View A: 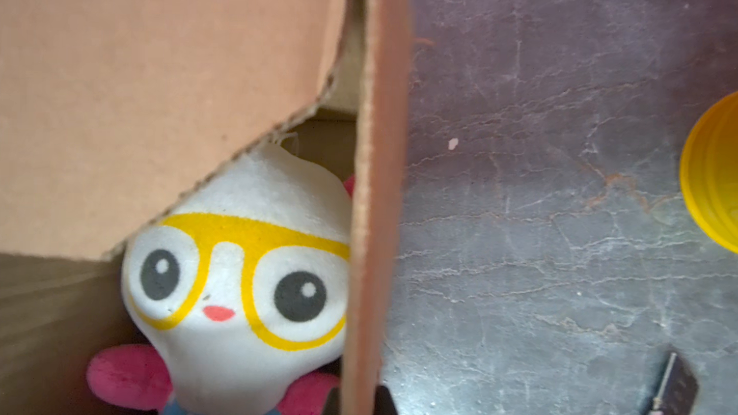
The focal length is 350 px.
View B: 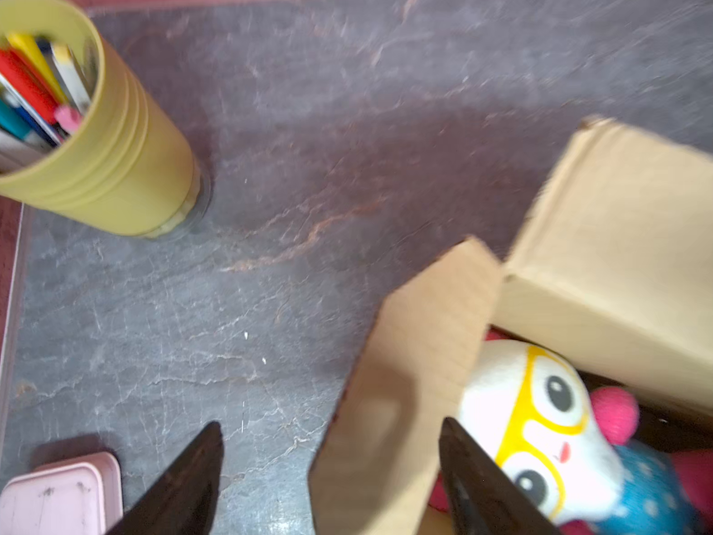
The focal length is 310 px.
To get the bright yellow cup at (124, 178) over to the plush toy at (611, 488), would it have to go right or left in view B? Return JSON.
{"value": "right"}
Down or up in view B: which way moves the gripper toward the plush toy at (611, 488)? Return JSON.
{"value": "down"}
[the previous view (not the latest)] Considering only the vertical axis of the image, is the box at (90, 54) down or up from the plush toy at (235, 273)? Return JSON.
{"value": "up"}
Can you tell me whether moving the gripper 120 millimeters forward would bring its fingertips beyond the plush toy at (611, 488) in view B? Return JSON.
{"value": true}
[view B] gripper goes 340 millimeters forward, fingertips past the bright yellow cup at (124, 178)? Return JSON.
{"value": true}
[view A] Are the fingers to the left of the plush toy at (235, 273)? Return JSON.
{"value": false}
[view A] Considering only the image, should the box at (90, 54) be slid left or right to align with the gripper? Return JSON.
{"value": "right"}
